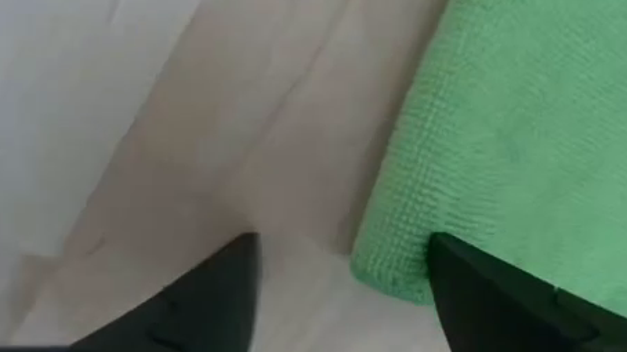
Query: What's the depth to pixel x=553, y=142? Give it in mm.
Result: Maybe 117 mm.
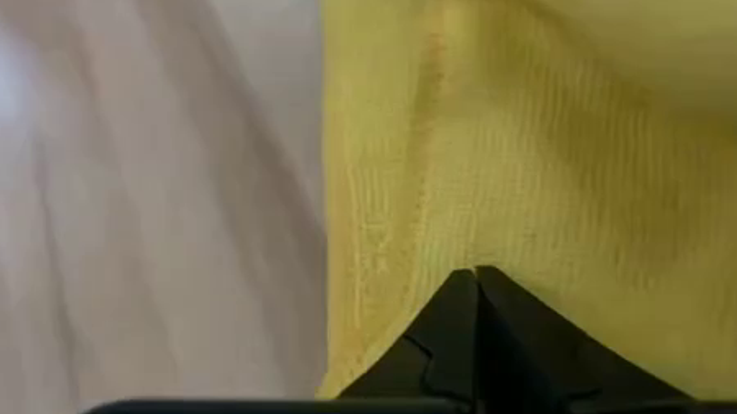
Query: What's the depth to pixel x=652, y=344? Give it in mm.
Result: Maybe 94 mm.
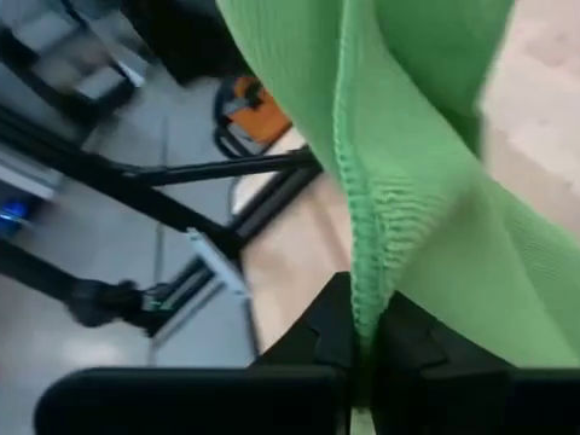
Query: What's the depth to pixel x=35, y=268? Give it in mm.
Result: Maybe 673 mm.
